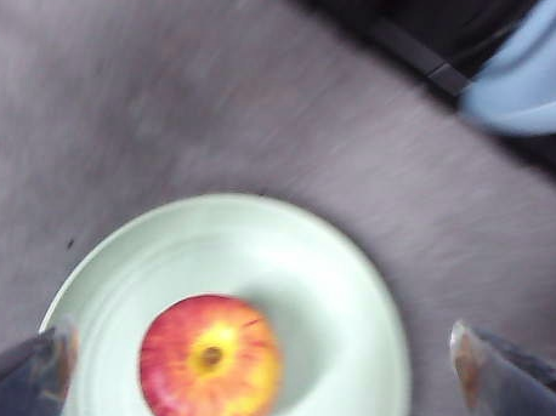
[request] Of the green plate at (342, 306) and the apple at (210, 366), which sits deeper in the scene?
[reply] The green plate.
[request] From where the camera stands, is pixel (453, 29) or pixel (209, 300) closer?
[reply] Pixel (209, 300).
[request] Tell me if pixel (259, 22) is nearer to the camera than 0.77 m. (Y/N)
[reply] Y.
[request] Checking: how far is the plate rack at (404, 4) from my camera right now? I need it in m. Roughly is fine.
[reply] 0.36 m.
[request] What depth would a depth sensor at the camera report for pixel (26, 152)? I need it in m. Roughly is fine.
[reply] 0.36 m.
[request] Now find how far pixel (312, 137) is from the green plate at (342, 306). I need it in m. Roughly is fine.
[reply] 0.11 m.
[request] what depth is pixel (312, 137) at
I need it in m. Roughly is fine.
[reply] 0.36 m.
